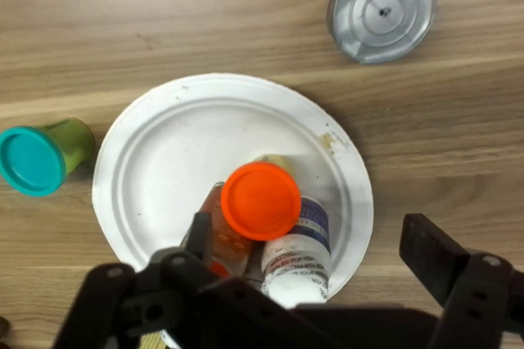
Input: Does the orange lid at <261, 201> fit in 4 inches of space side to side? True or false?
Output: True
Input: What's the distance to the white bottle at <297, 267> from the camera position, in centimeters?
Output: About 20.4 centimeters
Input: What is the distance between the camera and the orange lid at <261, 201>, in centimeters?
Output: About 22.4 centimeters
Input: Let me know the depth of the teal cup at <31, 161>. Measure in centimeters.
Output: About 25.1 centimeters
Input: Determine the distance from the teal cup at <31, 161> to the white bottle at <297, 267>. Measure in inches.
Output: About 7.8 inches
